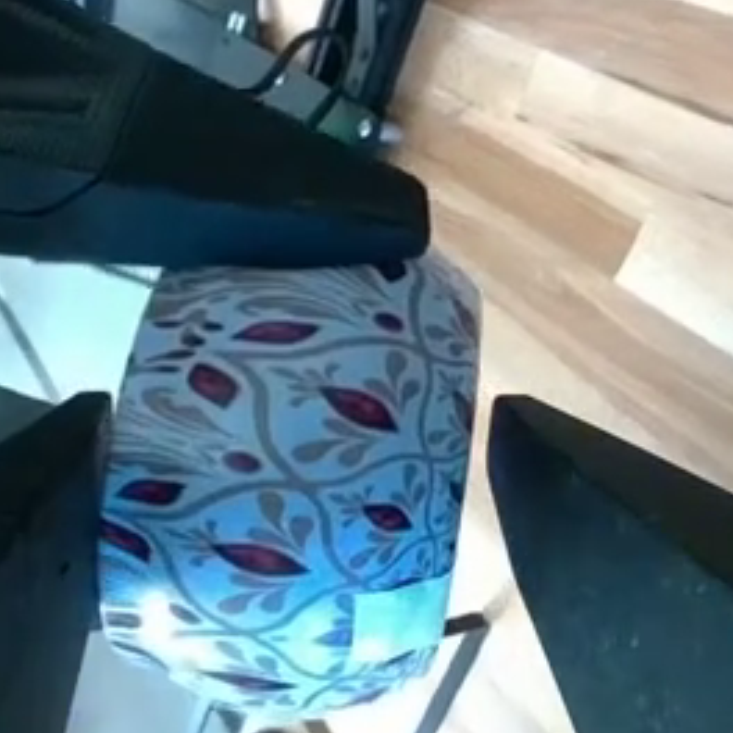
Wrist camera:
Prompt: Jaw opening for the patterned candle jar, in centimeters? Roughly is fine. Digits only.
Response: 4

